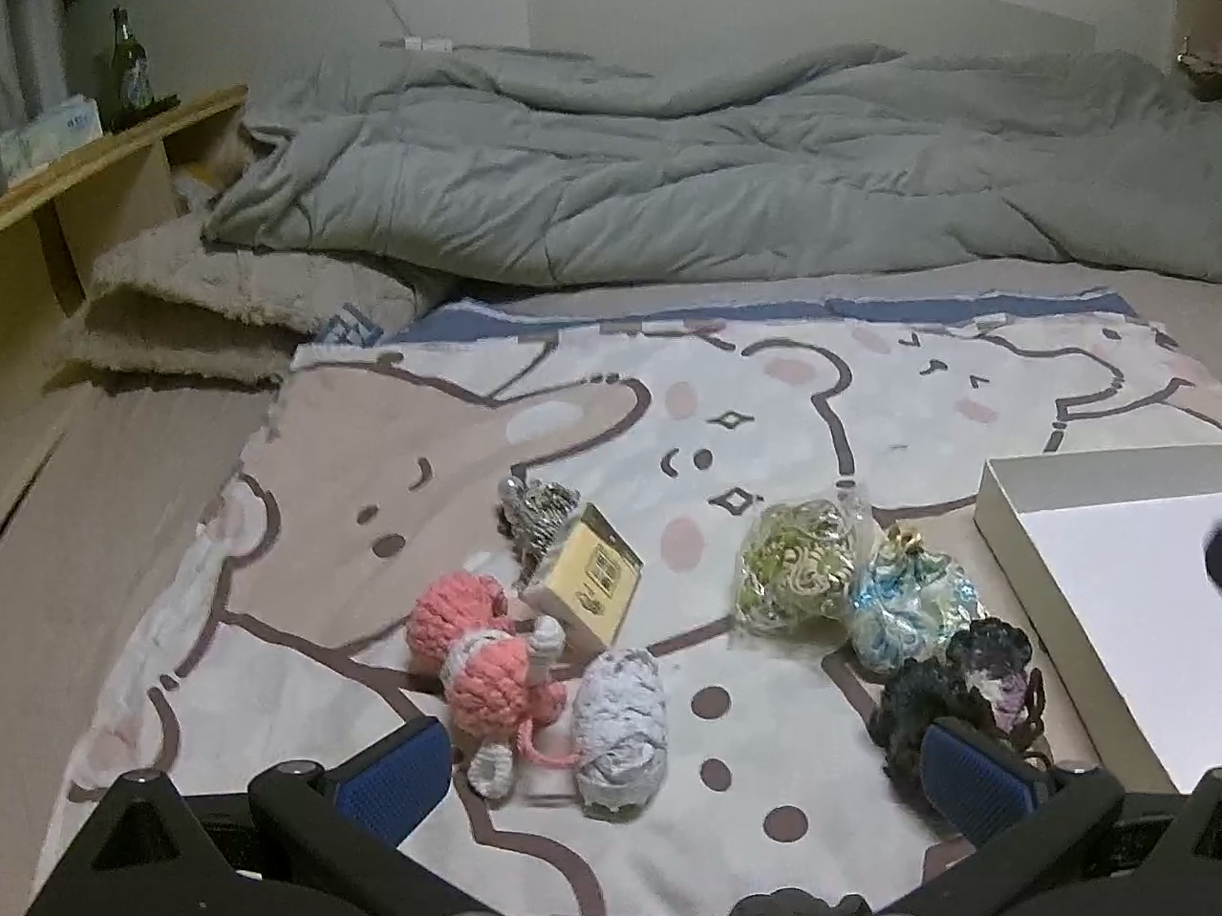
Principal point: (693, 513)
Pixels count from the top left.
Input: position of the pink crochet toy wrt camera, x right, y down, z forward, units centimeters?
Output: (-9.4, 4.6, 32.9)
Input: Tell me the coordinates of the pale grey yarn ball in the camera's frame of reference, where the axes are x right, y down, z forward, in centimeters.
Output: (-3.1, 7.8, 32.5)
